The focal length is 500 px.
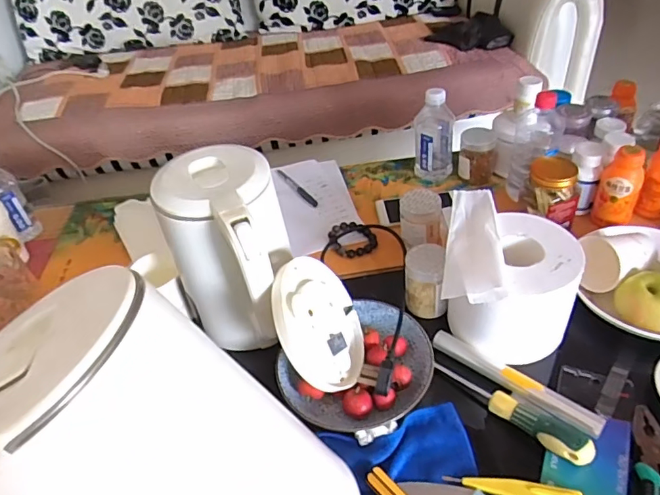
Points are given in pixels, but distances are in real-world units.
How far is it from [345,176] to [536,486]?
0.575 metres

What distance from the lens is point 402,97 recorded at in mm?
1325

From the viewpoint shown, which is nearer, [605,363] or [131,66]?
[605,363]

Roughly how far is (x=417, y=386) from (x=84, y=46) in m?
1.615

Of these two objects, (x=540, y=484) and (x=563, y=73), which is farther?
(x=563, y=73)

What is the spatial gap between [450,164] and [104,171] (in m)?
0.975

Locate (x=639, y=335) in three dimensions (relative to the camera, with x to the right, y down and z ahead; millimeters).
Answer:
(352, 100, 552)

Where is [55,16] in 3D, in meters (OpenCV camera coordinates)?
(-0.848, -0.716, 1.600)

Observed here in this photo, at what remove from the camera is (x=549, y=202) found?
67.3cm

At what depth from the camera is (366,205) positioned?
822 millimetres

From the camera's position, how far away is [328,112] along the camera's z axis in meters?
1.351

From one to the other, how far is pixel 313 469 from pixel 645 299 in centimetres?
44.5

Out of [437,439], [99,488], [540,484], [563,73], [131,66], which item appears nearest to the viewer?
[99,488]

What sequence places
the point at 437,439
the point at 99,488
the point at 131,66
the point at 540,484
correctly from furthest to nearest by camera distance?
the point at 131,66 > the point at 437,439 > the point at 540,484 > the point at 99,488

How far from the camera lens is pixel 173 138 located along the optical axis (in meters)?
1.327

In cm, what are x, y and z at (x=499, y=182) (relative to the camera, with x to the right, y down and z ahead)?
(28.1, -10.8, 81.8)

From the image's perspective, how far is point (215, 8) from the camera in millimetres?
1591

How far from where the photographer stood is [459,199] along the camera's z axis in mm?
620

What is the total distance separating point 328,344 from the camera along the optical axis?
0.527m

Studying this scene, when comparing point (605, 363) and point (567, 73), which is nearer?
point (605, 363)

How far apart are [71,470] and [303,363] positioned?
0.281 meters

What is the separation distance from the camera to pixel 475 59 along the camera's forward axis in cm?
130.5

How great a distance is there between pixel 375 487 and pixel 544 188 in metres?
0.445
